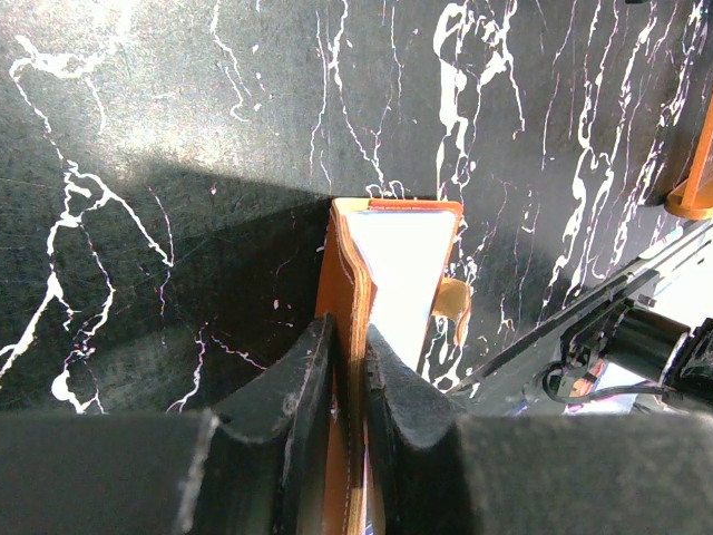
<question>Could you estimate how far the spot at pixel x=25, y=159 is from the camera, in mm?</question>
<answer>115 mm</answer>
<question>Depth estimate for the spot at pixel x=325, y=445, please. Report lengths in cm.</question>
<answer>13.3 cm</answer>
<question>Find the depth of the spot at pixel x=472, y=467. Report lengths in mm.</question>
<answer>33 mm</answer>
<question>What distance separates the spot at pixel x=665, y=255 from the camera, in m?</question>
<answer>0.545 m</answer>
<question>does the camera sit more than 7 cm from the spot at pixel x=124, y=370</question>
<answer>yep</answer>
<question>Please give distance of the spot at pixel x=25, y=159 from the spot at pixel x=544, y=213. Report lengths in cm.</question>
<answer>27.7 cm</answer>
